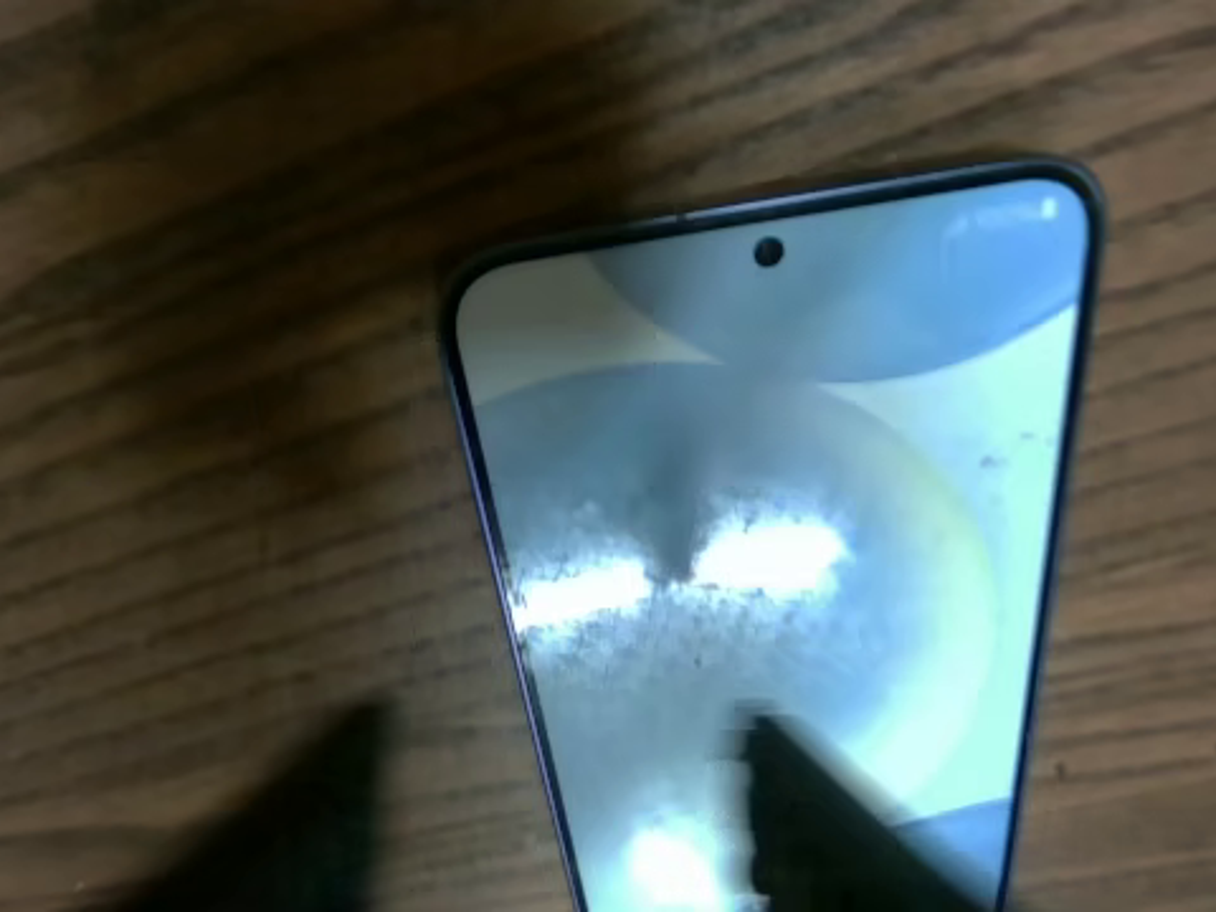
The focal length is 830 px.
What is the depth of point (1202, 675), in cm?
13.5
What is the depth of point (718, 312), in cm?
9.4
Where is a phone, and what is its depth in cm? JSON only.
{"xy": [766, 378], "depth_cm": 9.8}
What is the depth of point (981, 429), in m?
0.102
